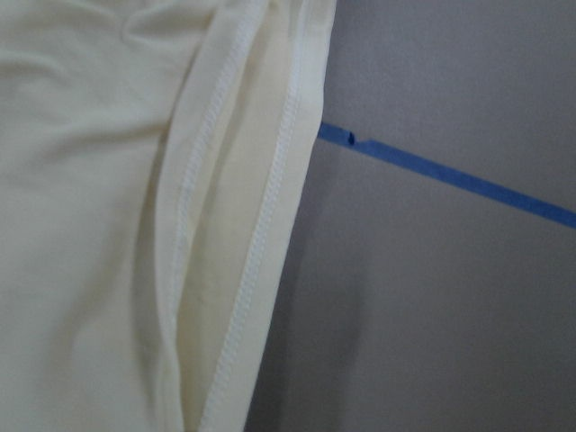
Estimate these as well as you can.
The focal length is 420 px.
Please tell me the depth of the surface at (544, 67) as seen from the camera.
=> The distance from the camera to the surface at (544, 67) is 27.4 cm.
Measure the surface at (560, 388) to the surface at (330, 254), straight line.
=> The estimated distance from the surface at (330, 254) to the surface at (560, 388) is 14.8 cm.
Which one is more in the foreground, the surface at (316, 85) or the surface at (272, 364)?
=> Between the surface at (316, 85) and the surface at (272, 364), the one more in the foreground is the surface at (272, 364).
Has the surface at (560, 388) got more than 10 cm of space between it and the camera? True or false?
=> True.
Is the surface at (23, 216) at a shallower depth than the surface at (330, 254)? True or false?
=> True.
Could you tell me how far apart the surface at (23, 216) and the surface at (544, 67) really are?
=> distance from the surface at (23, 216) to the surface at (544, 67) is roughly 31.5 cm
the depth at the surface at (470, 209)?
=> The camera's distance to the surface at (470, 209) comes out to 23.9 cm.
